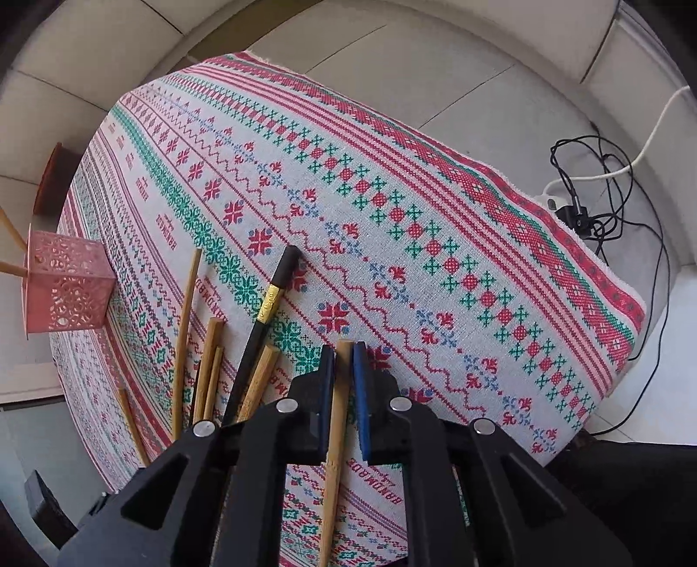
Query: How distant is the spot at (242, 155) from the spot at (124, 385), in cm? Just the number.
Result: 23.1
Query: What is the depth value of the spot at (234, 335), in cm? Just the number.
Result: 14.2
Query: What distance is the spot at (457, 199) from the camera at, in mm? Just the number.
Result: 112
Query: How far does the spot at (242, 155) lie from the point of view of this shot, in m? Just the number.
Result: 0.147
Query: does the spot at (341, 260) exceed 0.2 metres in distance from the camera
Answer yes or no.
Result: No.
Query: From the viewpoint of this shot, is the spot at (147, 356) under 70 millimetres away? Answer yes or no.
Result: No.
